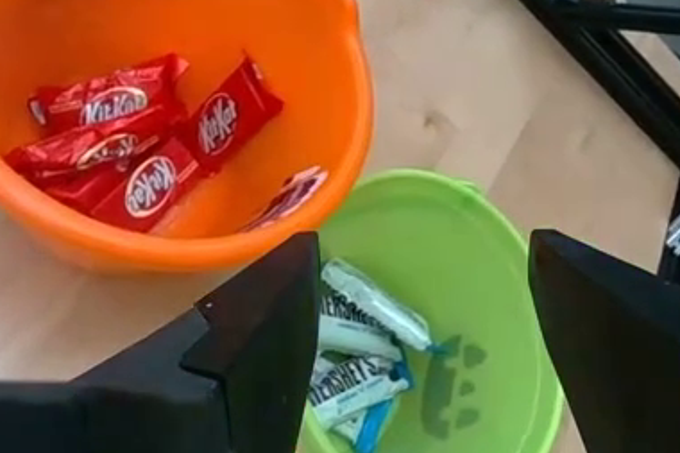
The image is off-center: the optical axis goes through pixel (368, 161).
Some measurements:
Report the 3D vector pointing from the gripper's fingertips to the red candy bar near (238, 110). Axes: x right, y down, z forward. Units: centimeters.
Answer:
-7.9, -4.6, 20.2
